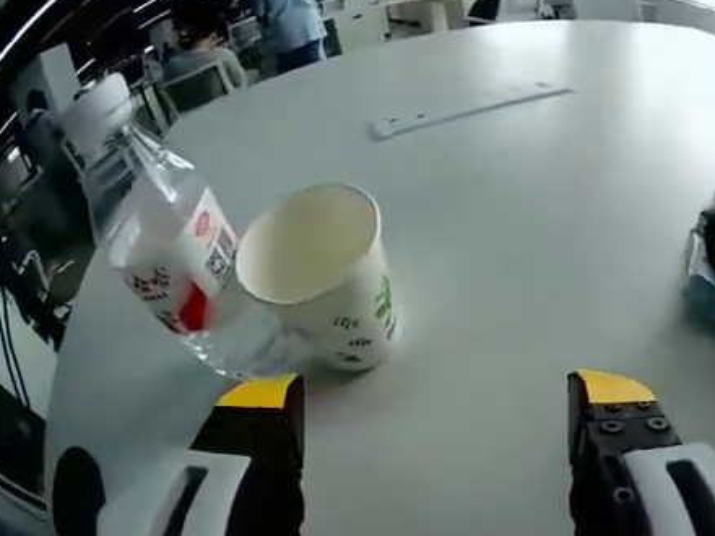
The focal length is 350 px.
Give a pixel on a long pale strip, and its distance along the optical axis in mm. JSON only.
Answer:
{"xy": [470, 108], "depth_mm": 376}

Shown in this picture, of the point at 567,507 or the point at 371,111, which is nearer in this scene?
the point at 567,507

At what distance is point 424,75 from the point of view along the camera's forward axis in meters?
0.506

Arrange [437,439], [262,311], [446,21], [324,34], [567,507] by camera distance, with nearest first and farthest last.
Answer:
[567,507] → [437,439] → [262,311] → [324,34] → [446,21]

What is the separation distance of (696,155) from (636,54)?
0.479 m

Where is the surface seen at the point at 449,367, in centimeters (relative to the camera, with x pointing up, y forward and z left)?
(-5.4, 17.3, -4.7)

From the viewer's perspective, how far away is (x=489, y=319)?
0.185m

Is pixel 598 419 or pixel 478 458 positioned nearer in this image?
pixel 598 419

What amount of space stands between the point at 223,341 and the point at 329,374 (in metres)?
0.064

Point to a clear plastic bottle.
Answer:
[173, 254]

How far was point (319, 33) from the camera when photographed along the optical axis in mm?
2109

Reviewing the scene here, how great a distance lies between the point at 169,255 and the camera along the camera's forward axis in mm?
123

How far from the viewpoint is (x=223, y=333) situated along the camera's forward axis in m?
0.157

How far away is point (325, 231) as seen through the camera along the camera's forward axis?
0.181 metres

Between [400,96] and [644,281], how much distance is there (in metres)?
0.410

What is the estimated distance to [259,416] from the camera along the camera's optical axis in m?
0.090

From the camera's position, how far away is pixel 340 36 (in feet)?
7.976

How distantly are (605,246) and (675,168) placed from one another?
0.154 m

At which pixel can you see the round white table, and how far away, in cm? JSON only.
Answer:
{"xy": [522, 208], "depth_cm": 23.6}

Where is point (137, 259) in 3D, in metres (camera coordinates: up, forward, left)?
(0.001, 0.119, 0.090)

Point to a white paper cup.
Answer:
(319, 273)
